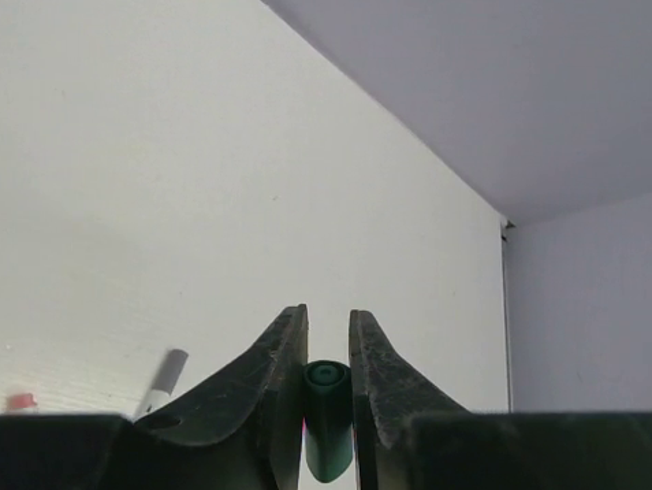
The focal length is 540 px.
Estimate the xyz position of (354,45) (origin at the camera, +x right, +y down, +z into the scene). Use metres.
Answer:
(0.031, -0.213, 0.579)

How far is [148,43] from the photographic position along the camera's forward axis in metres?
0.412

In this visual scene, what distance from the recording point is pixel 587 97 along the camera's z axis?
607 millimetres

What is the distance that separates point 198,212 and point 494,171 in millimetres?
499

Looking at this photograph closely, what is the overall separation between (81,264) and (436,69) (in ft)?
1.419

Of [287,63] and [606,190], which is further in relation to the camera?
[606,190]

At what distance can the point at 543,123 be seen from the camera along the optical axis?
65.6 centimetres

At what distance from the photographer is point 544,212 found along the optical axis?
0.847m

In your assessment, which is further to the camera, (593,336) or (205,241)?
(593,336)

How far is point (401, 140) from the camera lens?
0.670 metres

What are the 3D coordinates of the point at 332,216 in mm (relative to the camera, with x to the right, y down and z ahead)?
(7, -27, 529)

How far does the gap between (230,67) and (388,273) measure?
0.856 feet

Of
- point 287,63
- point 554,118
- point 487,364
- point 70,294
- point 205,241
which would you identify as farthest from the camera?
point 487,364

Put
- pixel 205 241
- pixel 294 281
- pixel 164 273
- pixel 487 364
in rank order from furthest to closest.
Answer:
pixel 487 364
pixel 294 281
pixel 205 241
pixel 164 273

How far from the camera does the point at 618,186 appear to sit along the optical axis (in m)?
0.759

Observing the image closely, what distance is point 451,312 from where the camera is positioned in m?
0.664

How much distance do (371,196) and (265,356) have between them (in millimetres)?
493

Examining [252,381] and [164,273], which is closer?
[252,381]

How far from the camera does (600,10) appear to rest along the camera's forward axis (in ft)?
1.638

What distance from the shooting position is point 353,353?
106 millimetres

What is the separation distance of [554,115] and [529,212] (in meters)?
0.243

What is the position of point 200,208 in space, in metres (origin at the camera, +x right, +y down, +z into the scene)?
(-0.095, -0.027, 0.411)

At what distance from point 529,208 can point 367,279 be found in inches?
16.69
